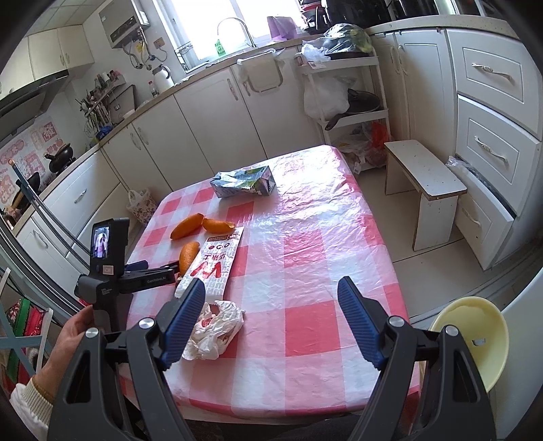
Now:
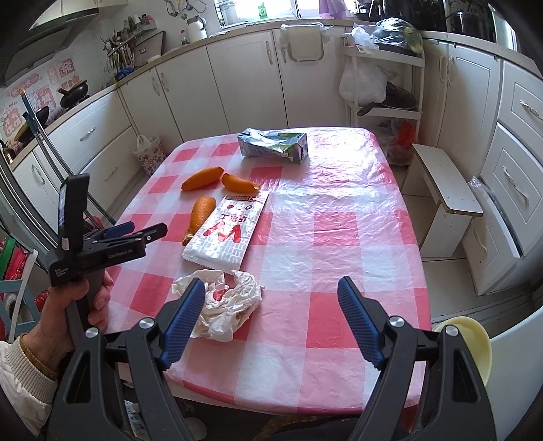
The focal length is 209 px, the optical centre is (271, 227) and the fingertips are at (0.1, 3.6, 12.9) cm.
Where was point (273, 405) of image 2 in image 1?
[264, 411]
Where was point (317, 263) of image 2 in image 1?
[288, 282]
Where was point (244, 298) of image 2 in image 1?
[225, 321]
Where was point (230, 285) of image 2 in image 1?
[216, 313]
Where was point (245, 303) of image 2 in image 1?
[225, 325]
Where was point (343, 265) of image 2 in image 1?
[312, 279]
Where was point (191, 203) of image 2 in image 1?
[179, 250]
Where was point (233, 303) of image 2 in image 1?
[215, 326]
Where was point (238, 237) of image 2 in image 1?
[219, 273]
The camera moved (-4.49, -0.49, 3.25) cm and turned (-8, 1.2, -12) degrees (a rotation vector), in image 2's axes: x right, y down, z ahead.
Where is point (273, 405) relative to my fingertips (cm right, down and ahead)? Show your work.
Match in image 1: (264, 411)
Lens distortion: too large to triangulate
Depth ≈ 12.9 cm
Right of the camera ≈ 0.2 cm
Down from the camera ≈ 15.2 cm
From the fingertips = (right, down, depth) − fingertips = (0.2, 15.2, 12.9) − (0.1, 3.6, 12.9) = (0.1, 11.6, 0.0) cm
Between the fingers? no
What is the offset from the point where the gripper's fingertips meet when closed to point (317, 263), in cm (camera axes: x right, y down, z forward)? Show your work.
Match in image 1: (288, 282)
Lens distortion: small
Without the rotation = (288, 282) rotated by (8, -1.2, 12) degrees = (275, 254)
Parallax in x = 275 − 317 = -42 px
Pixels from centre = 275 − 271 = 4 px
Depth = (focal length × move right − pixels from centre × move ahead) ÷ parallax = (209 × (-4.49) − 4 × 3.25) ÷ (-42) = (-938.41 − 13) ÷ (-42) = -951.41 ÷ (-42) = 22.7 cm
Right of the camera = (x − centre x) × depth ÷ focal length = (317 − 271) × 22.7 ÷ 209 = 5.0 cm
Down from the camera = (y − centre y) × depth ÷ focal length = (263 − 227) × 22.7 ÷ 209 = 3.9 cm
From the fingertips = (right, down, depth) − fingertips = (5.0, 3.9, 22.7) − (0.1, 3.6, 12.9) = (4.9, 0.3, 9.8) cm
Between the fingers? no
